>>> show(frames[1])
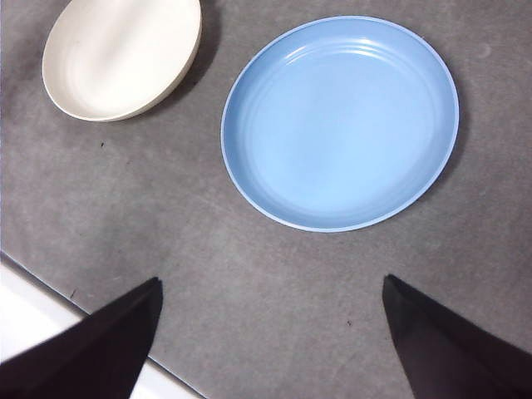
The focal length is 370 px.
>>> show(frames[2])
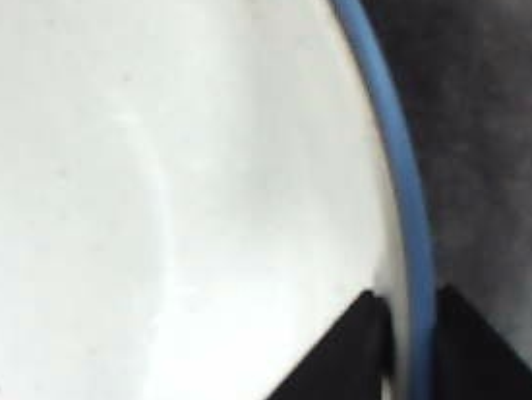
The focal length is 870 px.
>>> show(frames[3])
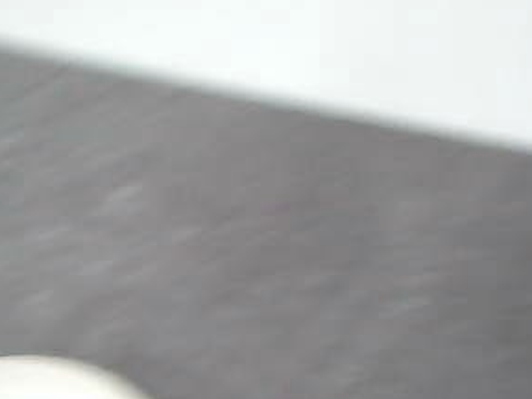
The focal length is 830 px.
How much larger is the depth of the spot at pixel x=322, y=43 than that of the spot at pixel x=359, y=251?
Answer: It's 143mm farther away.
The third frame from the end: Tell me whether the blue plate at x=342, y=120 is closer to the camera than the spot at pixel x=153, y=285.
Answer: No.
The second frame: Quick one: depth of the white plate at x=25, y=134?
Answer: Its depth is about 154mm.
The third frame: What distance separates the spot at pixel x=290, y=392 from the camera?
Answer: Roughly 492mm from the viewpoint.
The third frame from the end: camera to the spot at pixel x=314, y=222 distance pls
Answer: 312mm.
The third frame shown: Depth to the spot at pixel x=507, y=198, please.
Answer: It's roughly 668mm from the lens.
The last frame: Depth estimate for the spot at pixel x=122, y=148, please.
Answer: Approximately 752mm.
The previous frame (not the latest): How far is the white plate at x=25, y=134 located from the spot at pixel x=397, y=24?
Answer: That's roughly 65mm.
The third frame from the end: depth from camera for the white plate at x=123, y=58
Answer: Looks like 417mm.
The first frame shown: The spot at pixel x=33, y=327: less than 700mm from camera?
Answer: Yes.
